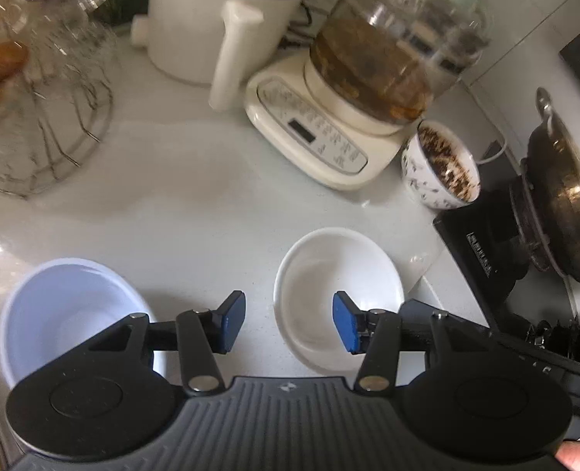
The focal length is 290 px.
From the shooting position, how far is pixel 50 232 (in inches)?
7.38

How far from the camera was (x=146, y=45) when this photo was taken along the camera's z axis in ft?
0.859

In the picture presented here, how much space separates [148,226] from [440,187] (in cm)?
29.8

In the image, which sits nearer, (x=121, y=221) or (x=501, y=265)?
(x=121, y=221)

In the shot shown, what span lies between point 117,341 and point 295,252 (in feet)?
0.504

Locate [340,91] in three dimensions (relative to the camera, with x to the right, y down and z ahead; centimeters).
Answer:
(5.2, -14.8, 26.9)

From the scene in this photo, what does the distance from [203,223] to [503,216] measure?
19.89 inches

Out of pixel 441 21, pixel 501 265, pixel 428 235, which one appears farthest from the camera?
pixel 501 265

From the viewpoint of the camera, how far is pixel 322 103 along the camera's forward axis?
11.56 inches

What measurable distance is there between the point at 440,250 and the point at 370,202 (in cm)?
12.4

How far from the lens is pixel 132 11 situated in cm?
24.9

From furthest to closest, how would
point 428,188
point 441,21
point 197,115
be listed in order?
point 428,188
point 197,115
point 441,21

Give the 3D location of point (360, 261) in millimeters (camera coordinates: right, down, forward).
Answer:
(64, 24, 255)

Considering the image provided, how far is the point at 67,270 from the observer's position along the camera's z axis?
147 millimetres

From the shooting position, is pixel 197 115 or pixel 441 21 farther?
pixel 197 115

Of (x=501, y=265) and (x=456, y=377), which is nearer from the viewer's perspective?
(x=456, y=377)

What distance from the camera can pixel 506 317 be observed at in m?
0.357

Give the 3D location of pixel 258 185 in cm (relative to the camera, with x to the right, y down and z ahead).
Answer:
(-3.0, -4.8, 27.7)

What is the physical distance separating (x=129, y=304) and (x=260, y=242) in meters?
0.128

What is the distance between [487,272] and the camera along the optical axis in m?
0.361

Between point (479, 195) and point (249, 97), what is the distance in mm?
405

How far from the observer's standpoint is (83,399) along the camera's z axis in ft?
0.145

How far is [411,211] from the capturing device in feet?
1.137
